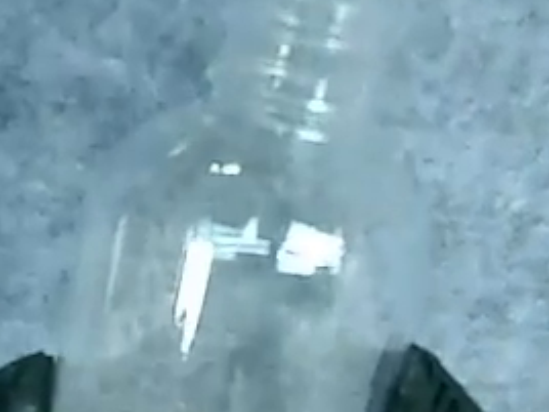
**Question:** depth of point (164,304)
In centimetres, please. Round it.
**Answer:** 12 centimetres

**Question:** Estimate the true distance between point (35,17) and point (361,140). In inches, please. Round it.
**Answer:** 2 inches

